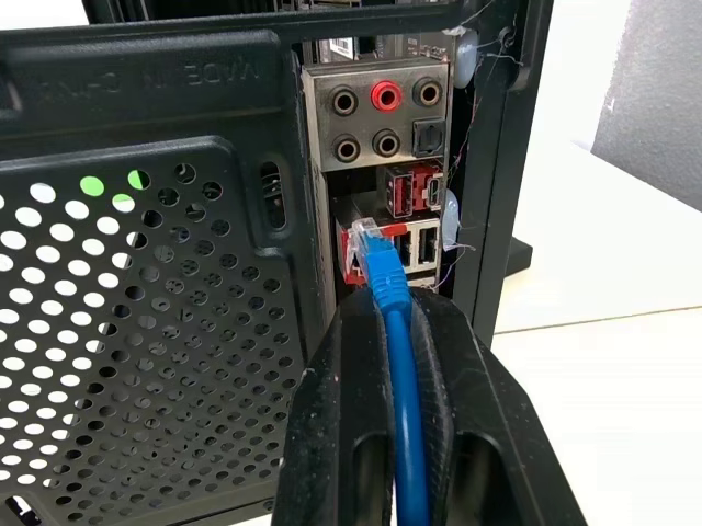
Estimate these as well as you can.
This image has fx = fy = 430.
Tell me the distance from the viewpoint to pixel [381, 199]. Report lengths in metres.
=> 0.136m.
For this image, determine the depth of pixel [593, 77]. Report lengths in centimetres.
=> 60.0cm.
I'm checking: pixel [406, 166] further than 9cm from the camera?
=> Yes.
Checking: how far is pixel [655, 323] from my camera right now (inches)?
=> 10.5in.
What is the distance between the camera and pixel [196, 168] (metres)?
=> 0.104m.
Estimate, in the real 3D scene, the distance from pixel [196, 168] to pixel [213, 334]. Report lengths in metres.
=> 0.052m.
